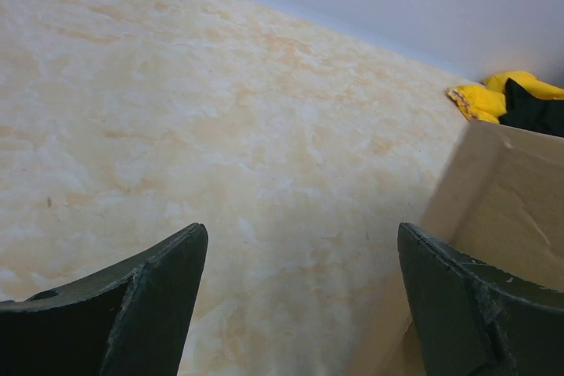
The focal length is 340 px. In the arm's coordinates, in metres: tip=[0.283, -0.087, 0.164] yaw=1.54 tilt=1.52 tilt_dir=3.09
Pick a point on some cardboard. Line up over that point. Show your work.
Cardboard: pixel (526, 209)
Going straight down, the gripper lands at: (223, 322)
Offset right in the picture ≈ 0.089 m
Offset up in the picture ≈ 0.007 m
Picture right, in the arm's axes = (cos(yaw), sin(yaw)) = (cos(1.54), sin(1.54)) = (0.031, 1.000)
Picture up, in the arm's axes = (-sin(yaw), cos(yaw)) = (-1.000, 0.031)
Move = offset right × picture right + offset up × picture up = 0.089 × (0.031, 1.000) + 0.007 × (-1.000, 0.031) = (-0.004, 0.089) m
Target = tip + move = (0.283, -0.087) + (-0.004, 0.089) = (0.279, 0.002) m
Length of the move = √((-0.004)² + 0.089²) = 0.089 m
Already lined up (within 0.02 m)? 0.089 ≥ 0.02, so no
